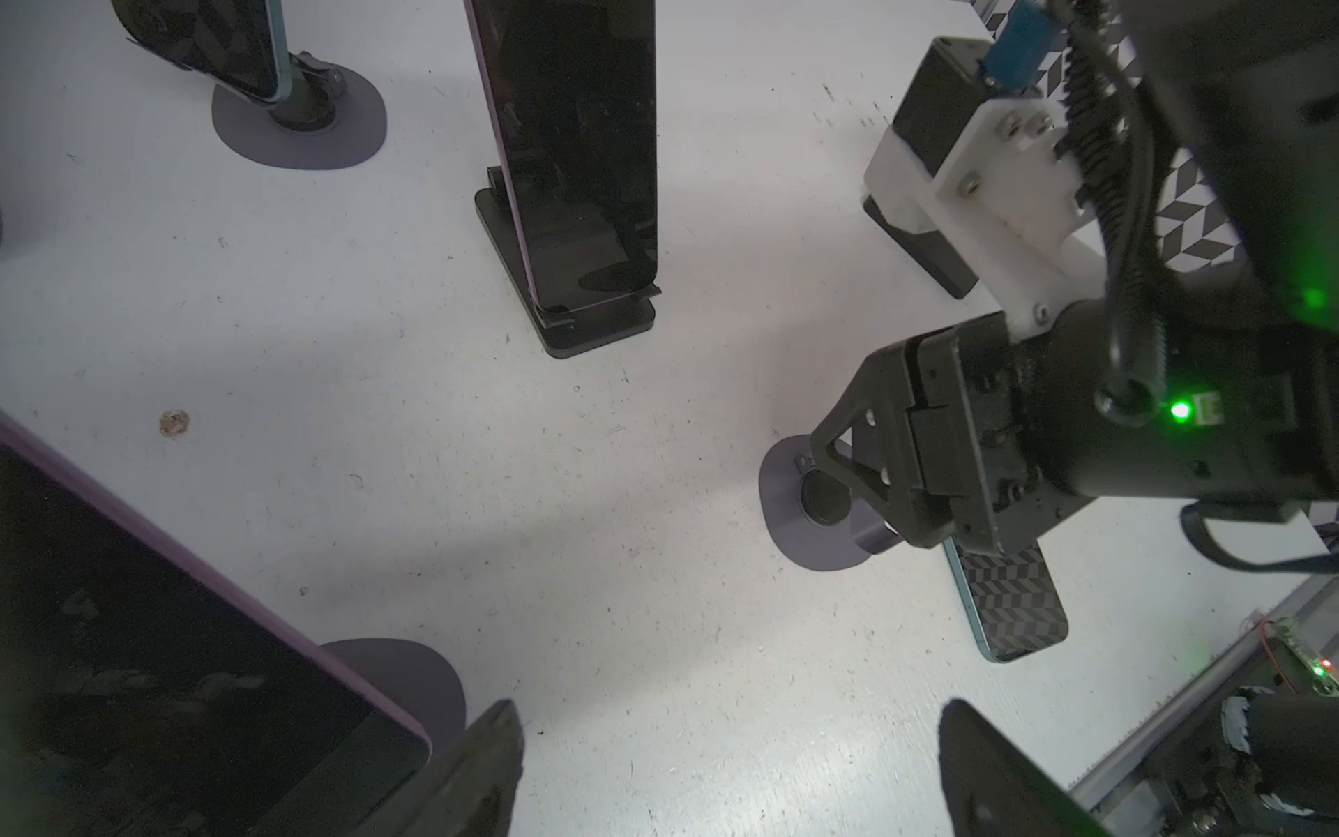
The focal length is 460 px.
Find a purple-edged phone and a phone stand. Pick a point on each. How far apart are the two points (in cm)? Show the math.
Purple-edged phone: at (183, 719), depth ≈ 11.1 cm
Phone stand: at (323, 129), depth ≈ 27.7 cm
Difference across the image ≈ 26.0 cm
Depth difference = 27.7 − 11.1 = 16.6 cm
Total distance = √(difference across the image² + depth difference²) = √(26.0² + 16.6²) = 30.8 cm
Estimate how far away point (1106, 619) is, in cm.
33.1
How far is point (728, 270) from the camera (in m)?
0.336
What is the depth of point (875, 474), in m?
0.187
